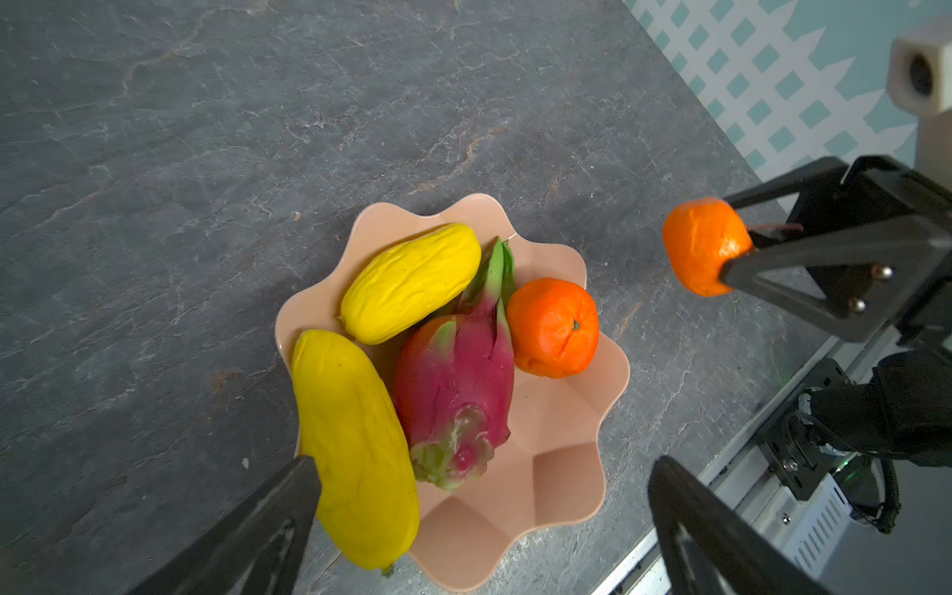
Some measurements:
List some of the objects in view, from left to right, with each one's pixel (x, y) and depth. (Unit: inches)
yellow fruit: [368, 505]; 6.1 in
yellow fruit: [410, 280]; 9.2 in
pink dragon fruit: [451, 393]; 7.7 in
pink scalloped bowl: [549, 471]; 9.7 in

